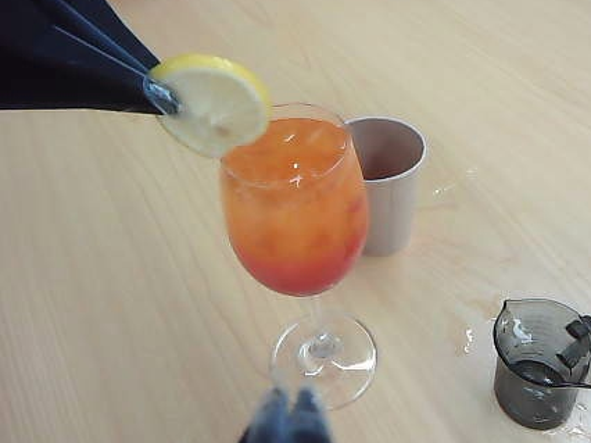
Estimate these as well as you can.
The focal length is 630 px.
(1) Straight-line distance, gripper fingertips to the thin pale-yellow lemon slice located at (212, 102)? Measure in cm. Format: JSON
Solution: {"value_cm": 19.4}
